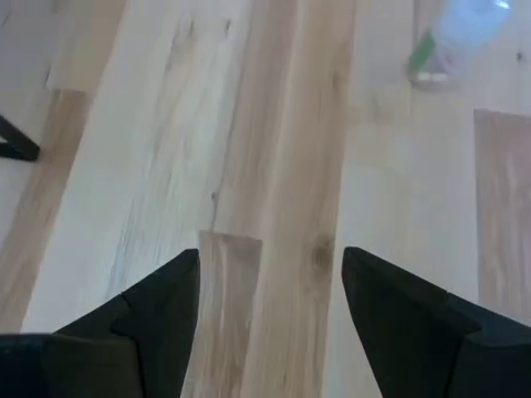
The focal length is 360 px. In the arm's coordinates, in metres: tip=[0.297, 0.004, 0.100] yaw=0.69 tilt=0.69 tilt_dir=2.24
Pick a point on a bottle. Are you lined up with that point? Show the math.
Bottle: pixel (471, 20)
Where the gripper would land if it went straight down: (254, 297)
Offset right in the picture: about 0.124 m
Offset up in the picture: about 0.145 m
Picture right, in the arm's axes = (cos(yaw), sin(yaw)) = (cos(0.69), sin(0.69)) = (0.771, 0.637)
Picture up, in the arm's axes = (-sin(yaw), cos(yaw)) = (-0.637, 0.771)
Move = offset right * picture right + offset up * picture up = 0.124 * (0.771, 0.637) + 0.145 * (-0.637, 0.771) = (0.003, 0.191) m
Goal = tip + move = (0.297, 0.004) + (0.003, 0.191) = (0.300, 0.195) m
Distance to move = sqrt(0.003^2 + 0.191^2) = 0.191 m
Lined up (within 0.02 m)? 0.191 >= 0.02, so no
